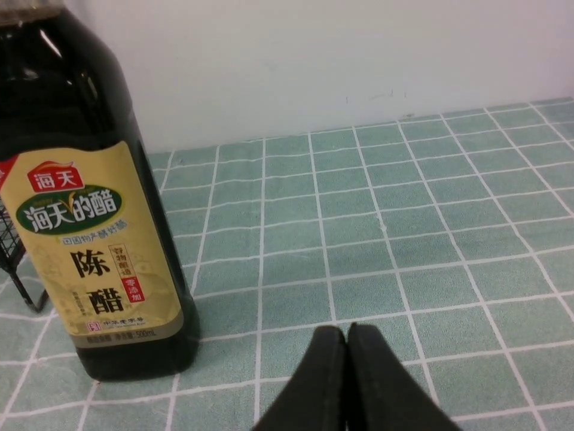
Looking through the camera, the spot at (85, 372) is about 324 millimeters away.
From where the picture was taken, the spot at (347, 151) is about 504 millimeters away.
From where the picture was taken, the spot at (62, 351) is about 342 millimeters away.
The spot at (69, 145) has a depth from the camera of 220 millimeters.
